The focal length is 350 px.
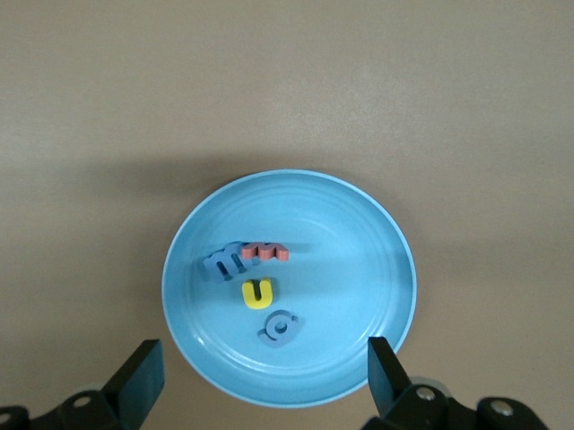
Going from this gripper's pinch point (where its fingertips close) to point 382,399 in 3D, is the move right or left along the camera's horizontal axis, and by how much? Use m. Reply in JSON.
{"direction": "right", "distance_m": 0.045}

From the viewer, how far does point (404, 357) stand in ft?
1.006

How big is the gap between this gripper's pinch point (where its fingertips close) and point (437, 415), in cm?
8.7

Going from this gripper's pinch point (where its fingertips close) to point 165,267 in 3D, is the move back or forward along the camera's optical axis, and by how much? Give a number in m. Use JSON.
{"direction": "forward", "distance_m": 0.098}

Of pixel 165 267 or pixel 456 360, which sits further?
pixel 456 360

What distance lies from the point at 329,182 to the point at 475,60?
146mm

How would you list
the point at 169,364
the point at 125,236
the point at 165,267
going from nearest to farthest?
the point at 165,267
the point at 125,236
the point at 169,364

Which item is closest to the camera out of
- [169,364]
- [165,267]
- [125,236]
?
[165,267]

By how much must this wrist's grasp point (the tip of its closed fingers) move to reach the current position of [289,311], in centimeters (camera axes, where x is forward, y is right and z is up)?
(12.7, 1.1, -2.0)

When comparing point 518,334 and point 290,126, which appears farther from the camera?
point 518,334

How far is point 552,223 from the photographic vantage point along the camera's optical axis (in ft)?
0.932

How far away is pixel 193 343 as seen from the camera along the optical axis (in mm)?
283

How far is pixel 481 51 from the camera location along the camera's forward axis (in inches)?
10.21

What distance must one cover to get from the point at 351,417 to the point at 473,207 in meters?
0.217

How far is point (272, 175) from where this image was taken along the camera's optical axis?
0.256 meters

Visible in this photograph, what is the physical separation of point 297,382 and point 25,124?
0.991 ft

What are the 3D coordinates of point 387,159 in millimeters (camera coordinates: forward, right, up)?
(274, 78, 45)

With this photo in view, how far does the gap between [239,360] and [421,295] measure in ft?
0.540

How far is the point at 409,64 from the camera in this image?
261 mm

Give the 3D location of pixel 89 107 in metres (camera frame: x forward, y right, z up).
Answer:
(0.265, -0.154, 0.085)

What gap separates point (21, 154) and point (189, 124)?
13.6cm

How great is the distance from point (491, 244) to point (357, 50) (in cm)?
19.1

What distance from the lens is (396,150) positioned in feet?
0.895

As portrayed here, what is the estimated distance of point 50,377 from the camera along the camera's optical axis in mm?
308

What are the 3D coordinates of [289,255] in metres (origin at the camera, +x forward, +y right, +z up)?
(0.283, 0.000, -0.032)

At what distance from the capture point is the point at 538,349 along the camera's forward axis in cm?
30.6
